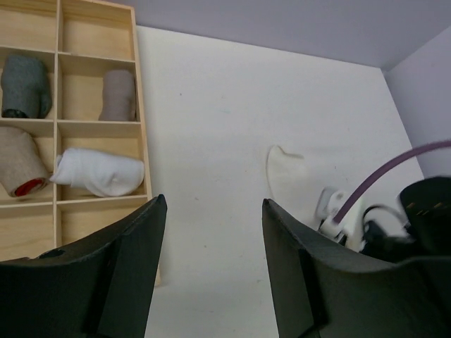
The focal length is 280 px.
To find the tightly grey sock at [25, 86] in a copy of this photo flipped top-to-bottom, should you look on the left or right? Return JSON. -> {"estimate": "left"}
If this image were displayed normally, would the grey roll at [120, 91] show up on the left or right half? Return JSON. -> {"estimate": "left"}
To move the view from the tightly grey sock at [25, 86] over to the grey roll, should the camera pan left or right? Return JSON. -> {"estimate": "right"}
